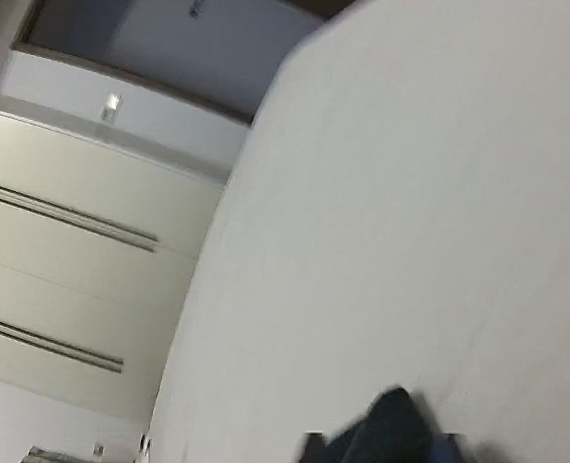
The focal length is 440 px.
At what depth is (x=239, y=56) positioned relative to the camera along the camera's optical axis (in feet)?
10.21

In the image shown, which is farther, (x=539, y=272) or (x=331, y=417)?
(x=331, y=417)

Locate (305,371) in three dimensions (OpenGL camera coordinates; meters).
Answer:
(0.013, -0.096, -0.290)

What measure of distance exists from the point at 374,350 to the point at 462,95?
14.9 centimetres

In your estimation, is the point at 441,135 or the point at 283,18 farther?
the point at 283,18

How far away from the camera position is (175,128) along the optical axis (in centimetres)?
276.7

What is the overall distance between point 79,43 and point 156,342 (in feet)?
7.59

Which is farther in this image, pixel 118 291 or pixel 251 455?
pixel 118 291

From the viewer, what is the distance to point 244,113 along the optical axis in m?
3.09

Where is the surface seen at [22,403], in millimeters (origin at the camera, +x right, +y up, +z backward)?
(-1835, -1002, -2402)

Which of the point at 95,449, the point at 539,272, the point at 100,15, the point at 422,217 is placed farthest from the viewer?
the point at 100,15

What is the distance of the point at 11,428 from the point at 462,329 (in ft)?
9.69

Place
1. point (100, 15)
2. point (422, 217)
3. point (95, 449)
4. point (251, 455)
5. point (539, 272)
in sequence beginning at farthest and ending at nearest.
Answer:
point (100, 15)
point (95, 449)
point (251, 455)
point (422, 217)
point (539, 272)

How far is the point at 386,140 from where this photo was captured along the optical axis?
0.30 meters

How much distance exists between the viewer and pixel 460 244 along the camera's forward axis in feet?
0.59

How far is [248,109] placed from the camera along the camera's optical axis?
320.3 centimetres

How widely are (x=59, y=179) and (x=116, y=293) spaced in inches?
30.24

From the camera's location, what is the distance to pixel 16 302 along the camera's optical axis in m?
2.38

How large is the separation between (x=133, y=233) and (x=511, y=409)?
2.51m

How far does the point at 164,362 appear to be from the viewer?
2.64 meters

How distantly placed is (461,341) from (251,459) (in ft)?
0.88

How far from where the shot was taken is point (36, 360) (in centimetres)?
248.2

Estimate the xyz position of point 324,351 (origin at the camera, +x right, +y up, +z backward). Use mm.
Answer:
(25, -77, -273)
